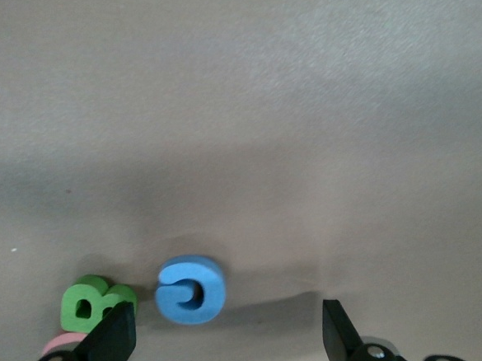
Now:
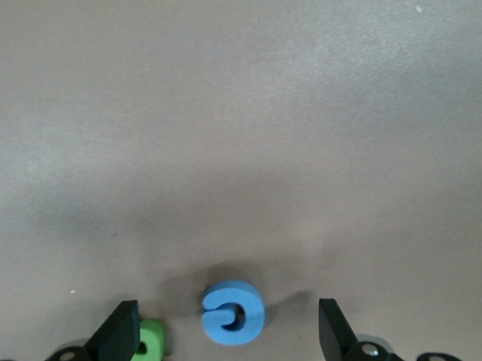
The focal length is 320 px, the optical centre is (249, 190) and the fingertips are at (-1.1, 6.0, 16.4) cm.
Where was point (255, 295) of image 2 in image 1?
[217, 274]
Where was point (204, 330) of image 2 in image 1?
[158, 306]
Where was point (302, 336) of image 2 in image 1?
[263, 321]
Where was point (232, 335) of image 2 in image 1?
[188, 314]
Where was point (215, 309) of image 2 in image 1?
[172, 284]
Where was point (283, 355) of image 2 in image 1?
[240, 339]
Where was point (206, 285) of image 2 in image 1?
[165, 257]
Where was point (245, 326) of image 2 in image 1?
[203, 306]
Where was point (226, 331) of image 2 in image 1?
[181, 309]
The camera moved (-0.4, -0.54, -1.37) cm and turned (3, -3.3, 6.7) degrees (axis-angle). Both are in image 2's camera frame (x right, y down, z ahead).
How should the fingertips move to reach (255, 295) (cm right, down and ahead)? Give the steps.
Same point in image 1: (217, 274)
Lens distortion: small
Without the rotation = (217, 274) rotated by (-3, 3.3, -6.7) degrees = (246, 294)
Shift in x = 246 - 255 = -9 px, too small to triangulate
Estimated depth: about 15.4 cm
Right of the camera = (x - centre x) * depth / focal length = (255 - 249) * 15.4 / 320 = 0.3 cm
Down from the camera = (y - centre y) * depth / focal length = (295 - 190) * 15.4 / 320 = 5.1 cm
From the fingertips = (right, down, depth) - fingertips = (0.3, 5.1, 15.4) - (-1.1, 6.0, 16.4) = (1.4, -0.9, -1.0) cm
Is that point where the fingertips would close? yes
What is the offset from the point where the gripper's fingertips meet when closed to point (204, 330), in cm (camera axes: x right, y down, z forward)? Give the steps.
Same point in image 1: (158, 306)
Lens distortion: small
Without the rotation = (158, 306) rotated by (-3, 3.3, -6.7) degrees = (191, 333)
Shift in x = 191 - 204 = -13 px
Pixels from centre = 191 - 249 = -58 px
Depth = (focal length * move right - pixels from centre * move ahead) / shift = (320 * (-0.4) - (-58) * (-1.37)) / (-13) = (-128 - 79.46) / (-13) = -207.46 / (-13) = 16.0 cm
Right of the camera = (x - centre x) * depth / focal length = (204 - 249) * 16.0 / 320 = -2.2 cm
Down from the camera = (y - centre y) * depth / focal length = (330 - 190) * 16.0 / 320 = 7.0 cm
From the fingertips = (right, down, depth) - fingertips = (-2.2, 7.0, 16.0) - (-1.1, 6.0, 16.4) = (-1.1, 1.0, -0.4) cm
Is that point where the fingertips would close? maybe
